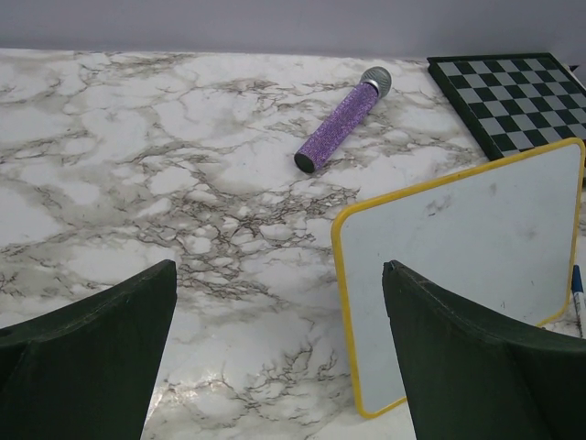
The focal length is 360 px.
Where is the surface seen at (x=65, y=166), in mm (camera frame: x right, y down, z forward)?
(-279, -70, 430)

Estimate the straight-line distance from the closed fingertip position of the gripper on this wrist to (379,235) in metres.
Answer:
0.156

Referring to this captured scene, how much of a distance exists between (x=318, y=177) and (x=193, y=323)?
0.814ft

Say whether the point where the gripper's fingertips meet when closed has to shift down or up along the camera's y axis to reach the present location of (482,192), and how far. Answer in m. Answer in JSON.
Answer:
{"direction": "up", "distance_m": 0.047}

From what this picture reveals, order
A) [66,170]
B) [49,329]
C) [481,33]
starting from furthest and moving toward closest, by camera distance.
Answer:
[481,33]
[66,170]
[49,329]

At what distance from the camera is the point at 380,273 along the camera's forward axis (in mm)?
297

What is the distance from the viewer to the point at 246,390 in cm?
34.6

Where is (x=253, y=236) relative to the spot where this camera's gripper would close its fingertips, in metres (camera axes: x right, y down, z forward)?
(-0.044, -0.005, 0.281)

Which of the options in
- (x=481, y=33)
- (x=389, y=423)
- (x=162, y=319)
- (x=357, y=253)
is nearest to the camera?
(x=162, y=319)

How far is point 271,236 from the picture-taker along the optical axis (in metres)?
0.435

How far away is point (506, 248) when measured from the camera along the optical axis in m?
0.353

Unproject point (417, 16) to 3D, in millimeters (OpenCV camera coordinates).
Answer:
(211, -357, 611)

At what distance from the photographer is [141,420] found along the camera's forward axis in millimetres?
115

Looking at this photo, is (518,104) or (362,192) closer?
(362,192)

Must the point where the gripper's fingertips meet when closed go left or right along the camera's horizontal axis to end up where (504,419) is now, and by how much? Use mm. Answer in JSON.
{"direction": "right", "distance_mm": 47}

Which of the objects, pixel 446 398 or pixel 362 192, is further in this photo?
pixel 362 192

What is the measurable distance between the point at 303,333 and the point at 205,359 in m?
0.104

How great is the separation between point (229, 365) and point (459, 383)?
12.12 inches

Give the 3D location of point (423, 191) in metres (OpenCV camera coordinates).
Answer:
(0.105, -0.027, 0.293)

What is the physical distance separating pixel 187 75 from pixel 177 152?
0.153 metres

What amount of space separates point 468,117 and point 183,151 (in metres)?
0.463

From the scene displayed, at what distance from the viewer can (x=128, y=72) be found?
527mm

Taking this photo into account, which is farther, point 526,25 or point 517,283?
point 526,25

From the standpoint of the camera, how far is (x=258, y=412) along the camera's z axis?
0.339 meters

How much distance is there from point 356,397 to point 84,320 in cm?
29.2

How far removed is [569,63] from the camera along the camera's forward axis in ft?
2.607

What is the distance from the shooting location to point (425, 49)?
2.206ft
